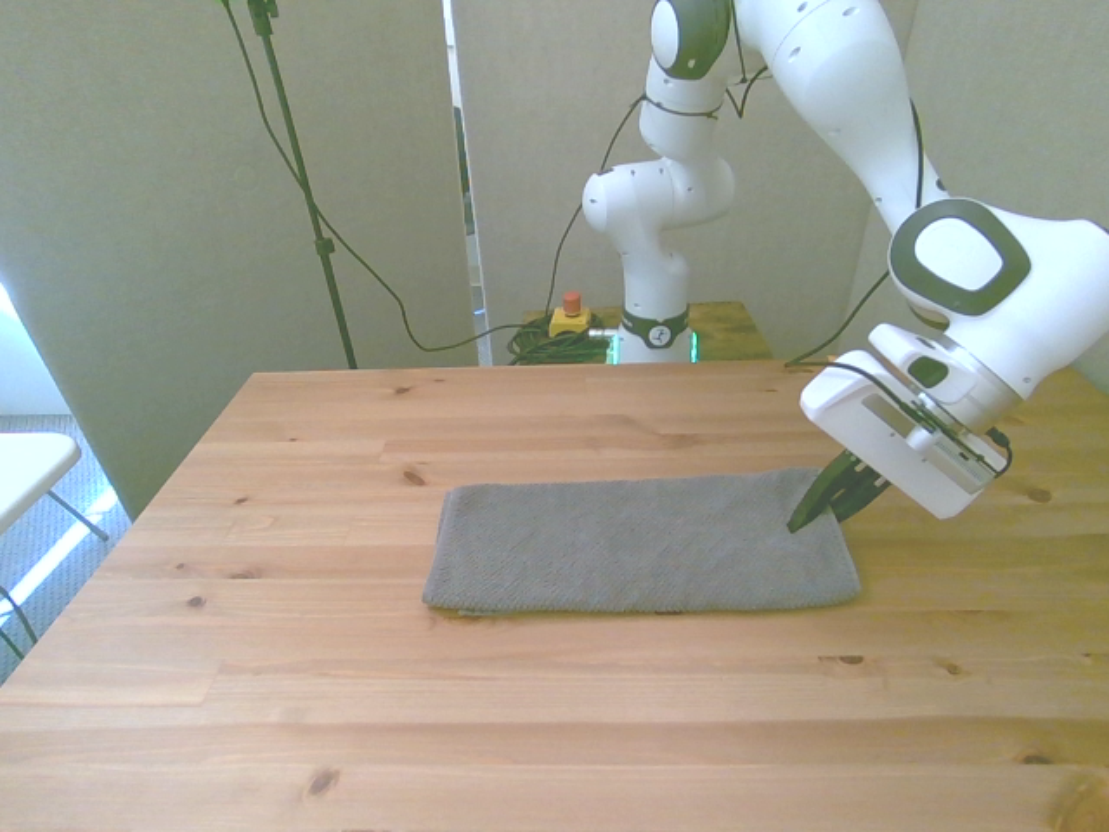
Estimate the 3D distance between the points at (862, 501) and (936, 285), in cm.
20.7
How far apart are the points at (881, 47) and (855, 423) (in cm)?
34.7
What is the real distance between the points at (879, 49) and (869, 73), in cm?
2.1
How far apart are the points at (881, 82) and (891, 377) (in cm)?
28.9
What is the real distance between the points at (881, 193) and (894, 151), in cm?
4.1
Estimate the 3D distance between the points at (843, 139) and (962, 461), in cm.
33.8
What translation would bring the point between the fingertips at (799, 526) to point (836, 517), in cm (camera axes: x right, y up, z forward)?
2.8, 1.1, -1.9
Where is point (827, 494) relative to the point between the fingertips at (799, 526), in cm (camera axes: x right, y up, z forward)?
1.5, 3.4, -3.1
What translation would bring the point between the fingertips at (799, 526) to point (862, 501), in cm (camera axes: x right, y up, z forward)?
4.9, 2.7, -2.7
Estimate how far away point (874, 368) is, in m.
0.564
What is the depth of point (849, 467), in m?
0.624
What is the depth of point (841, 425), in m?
0.595
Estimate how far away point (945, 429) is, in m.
0.581
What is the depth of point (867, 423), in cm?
59.5
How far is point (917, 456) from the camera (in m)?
0.610
